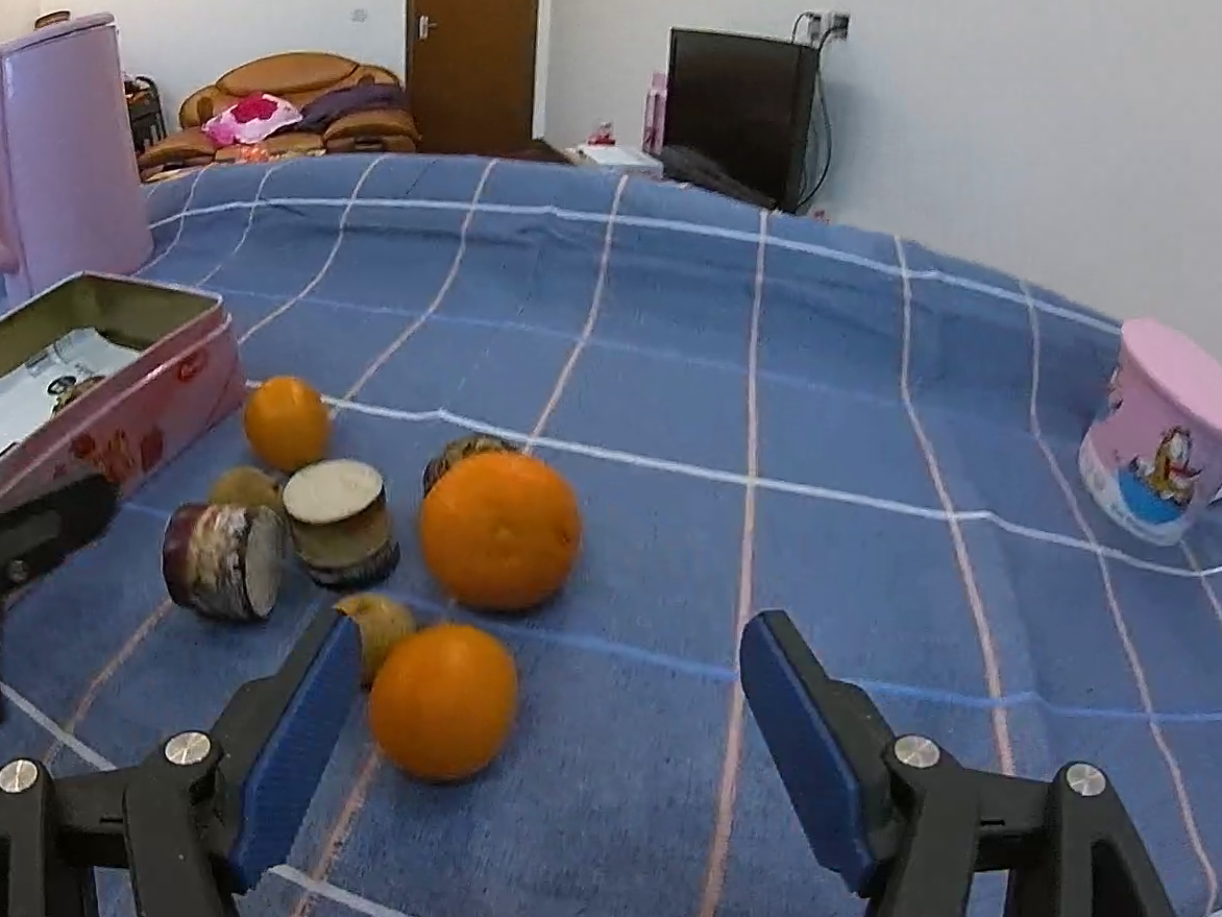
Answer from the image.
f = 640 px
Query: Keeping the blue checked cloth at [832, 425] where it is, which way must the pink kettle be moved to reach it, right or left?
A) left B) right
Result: B
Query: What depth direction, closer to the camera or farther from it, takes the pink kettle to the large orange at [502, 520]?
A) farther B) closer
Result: B
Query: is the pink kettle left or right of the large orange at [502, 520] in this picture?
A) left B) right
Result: A
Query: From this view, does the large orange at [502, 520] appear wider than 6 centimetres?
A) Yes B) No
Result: B
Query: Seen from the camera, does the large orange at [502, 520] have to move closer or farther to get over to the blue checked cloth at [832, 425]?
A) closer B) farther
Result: B
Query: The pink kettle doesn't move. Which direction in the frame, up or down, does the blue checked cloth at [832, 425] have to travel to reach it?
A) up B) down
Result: A
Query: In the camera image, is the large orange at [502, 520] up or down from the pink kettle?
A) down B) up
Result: A
